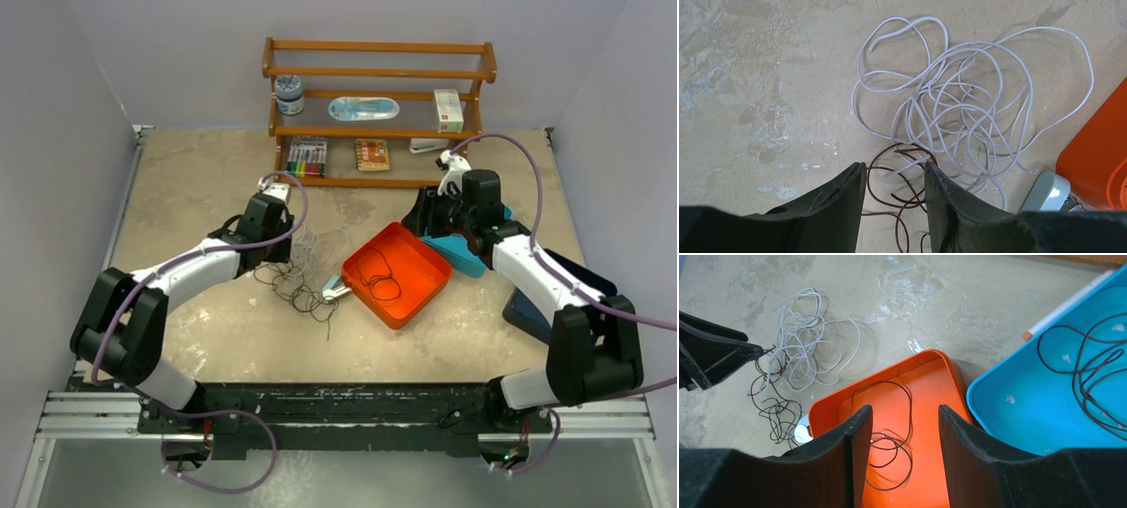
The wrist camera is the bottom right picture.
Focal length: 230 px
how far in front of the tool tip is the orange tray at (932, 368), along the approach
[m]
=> About 0.110 meters.
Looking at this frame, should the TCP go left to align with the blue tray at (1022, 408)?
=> Nope.
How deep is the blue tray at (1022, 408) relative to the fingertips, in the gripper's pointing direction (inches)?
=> About 2.0 inches.
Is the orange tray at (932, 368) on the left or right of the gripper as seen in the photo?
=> Right.
